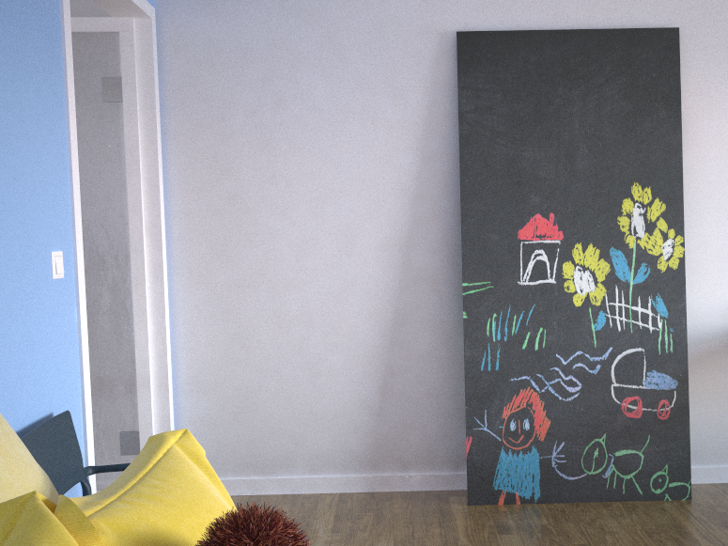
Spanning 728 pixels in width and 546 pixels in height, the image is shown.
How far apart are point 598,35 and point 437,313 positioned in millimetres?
1382

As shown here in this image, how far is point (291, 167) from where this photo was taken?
12.0 feet

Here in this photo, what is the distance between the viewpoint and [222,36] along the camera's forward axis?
3.65 metres

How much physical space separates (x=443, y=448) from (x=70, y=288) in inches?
72.1

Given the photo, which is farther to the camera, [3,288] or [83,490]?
[83,490]

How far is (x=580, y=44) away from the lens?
3.56 m

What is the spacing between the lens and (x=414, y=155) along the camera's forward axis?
3646 mm

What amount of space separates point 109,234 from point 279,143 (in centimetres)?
82

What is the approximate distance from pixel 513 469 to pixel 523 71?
1696 millimetres

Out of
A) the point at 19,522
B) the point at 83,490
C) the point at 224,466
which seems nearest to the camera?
the point at 19,522

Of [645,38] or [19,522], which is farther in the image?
[645,38]

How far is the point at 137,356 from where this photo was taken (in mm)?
3601

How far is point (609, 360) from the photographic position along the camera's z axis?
349 centimetres

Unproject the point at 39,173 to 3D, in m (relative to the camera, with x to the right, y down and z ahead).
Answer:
(-0.91, -0.28, 2.40)

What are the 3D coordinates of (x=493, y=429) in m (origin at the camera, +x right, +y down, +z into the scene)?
(0.55, 0.67, 3.49)

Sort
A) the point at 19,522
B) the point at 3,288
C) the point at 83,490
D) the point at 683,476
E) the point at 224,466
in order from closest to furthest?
the point at 19,522
the point at 3,288
the point at 83,490
the point at 683,476
the point at 224,466

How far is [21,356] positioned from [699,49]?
2967mm

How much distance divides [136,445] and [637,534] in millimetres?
2108

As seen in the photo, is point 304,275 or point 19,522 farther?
point 304,275

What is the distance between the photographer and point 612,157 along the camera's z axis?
3533 millimetres

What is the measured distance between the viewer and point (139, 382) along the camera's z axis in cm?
361

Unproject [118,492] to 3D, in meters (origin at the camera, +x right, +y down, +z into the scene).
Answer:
(-0.38, 0.34, 1.31)

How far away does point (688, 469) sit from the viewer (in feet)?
11.3
